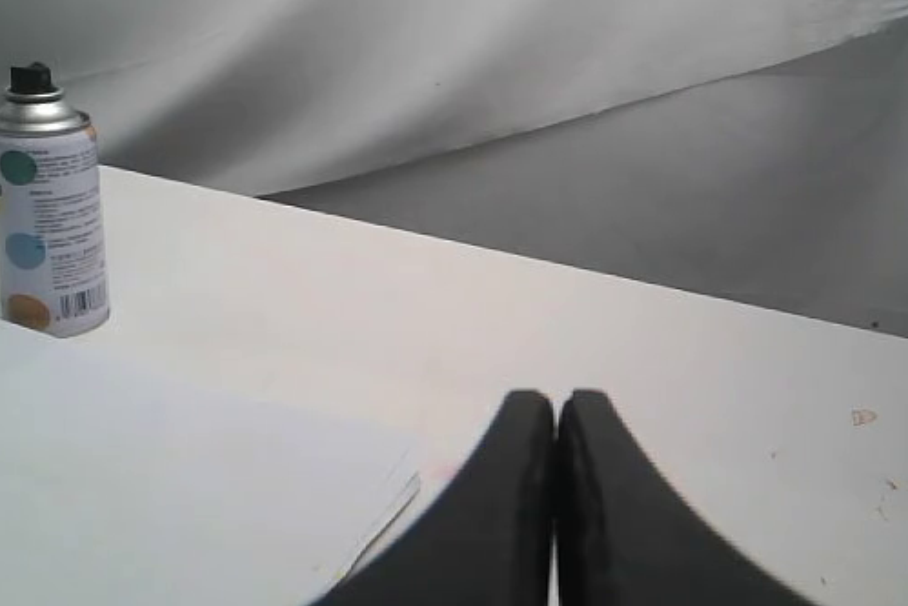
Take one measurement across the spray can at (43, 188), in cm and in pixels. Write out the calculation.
Actual size ≈ 17.2 cm
Opposite edges: (28, 65), (62, 335)
Size in the image = √((62 - 28)² + (335 - 65)²) = 272 px
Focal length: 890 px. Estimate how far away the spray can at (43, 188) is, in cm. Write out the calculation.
Depth = focal length · actual size / size in the image = 890 · 17.2 / 272 = 56.3 cm
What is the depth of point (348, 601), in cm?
6.7
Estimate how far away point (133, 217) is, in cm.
77.7
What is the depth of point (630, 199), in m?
0.980
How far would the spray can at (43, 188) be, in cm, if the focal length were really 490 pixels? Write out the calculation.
Depth = focal length · actual size / size in the image = 490 · 17.2 / 272 = 31.0 cm
